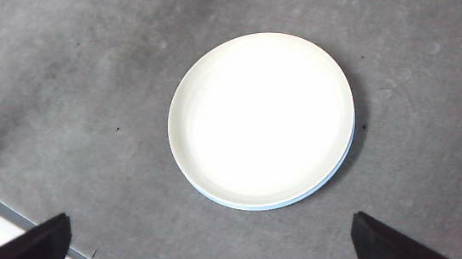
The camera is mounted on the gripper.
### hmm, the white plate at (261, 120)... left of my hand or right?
right

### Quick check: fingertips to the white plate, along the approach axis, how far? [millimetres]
308 millimetres

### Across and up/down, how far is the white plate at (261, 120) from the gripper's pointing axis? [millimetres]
right: 57 millimetres, down: 72 millimetres

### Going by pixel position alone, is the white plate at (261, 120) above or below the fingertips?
above

